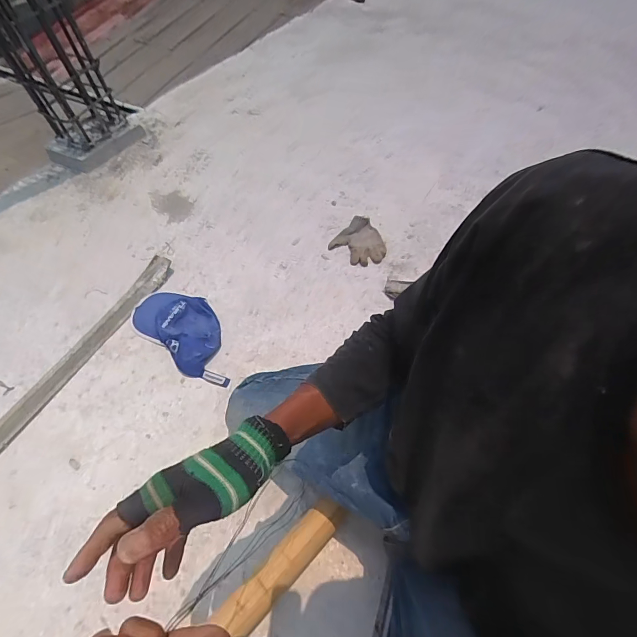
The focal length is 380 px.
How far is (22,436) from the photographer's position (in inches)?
31.69

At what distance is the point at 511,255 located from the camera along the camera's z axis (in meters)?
0.248

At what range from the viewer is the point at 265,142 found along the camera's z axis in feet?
4.782

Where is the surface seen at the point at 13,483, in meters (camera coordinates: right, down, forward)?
(-0.606, 0.328, 0.750)

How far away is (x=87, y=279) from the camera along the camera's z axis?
1047mm

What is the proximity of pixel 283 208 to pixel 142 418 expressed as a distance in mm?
736

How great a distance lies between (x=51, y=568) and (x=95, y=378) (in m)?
0.369

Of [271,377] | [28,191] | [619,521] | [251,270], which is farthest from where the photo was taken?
[28,191]

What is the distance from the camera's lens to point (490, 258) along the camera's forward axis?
0.258 m

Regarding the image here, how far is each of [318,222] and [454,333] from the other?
0.909 m

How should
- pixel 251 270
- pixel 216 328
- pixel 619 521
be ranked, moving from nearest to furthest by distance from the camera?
pixel 619 521 < pixel 216 328 < pixel 251 270

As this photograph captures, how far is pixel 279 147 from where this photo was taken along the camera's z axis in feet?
4.763

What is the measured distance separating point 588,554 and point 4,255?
1448mm

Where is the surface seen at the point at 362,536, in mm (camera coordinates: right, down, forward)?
(79, 391, 676)

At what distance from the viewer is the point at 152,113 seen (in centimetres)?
155.0

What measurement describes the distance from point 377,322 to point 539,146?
1.369 metres

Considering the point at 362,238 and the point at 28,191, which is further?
the point at 28,191

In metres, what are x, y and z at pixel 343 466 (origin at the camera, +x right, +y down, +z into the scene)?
(0.036, 0.220, 0.561)

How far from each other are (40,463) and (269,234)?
0.774m

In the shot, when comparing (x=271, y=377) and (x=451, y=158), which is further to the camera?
(x=451, y=158)

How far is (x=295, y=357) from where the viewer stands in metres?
0.892

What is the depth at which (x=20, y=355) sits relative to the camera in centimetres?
91.4

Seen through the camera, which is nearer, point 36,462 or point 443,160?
point 36,462
